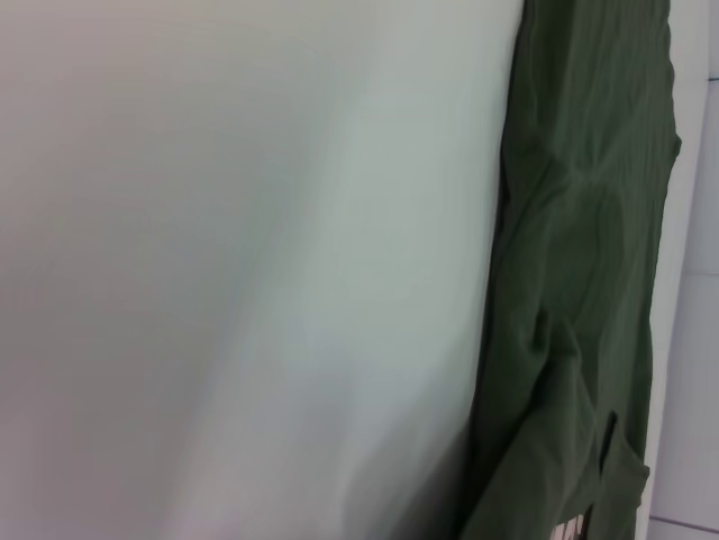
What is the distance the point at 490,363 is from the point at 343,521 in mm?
106

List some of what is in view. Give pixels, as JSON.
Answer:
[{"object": "shirt", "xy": [579, 281]}]

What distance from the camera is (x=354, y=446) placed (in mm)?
177

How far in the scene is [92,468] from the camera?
0.10 m

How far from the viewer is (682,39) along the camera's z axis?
780mm

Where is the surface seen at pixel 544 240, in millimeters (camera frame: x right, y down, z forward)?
(76, -13, 273)

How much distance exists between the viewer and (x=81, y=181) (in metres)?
0.10

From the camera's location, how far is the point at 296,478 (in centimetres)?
15.3

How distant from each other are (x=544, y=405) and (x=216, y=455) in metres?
0.17

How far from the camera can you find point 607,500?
523mm

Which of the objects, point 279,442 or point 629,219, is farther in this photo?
point 629,219

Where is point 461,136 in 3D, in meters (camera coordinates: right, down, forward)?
(0.037, -0.046, 0.231)

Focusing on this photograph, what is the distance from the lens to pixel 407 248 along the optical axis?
19.8 cm

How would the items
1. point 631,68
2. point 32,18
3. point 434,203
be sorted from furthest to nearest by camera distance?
1. point 631,68
2. point 434,203
3. point 32,18

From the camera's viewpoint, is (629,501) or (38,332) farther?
(629,501)

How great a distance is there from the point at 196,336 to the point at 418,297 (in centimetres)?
9.9

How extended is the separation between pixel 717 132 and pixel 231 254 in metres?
1.22

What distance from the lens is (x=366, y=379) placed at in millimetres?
180
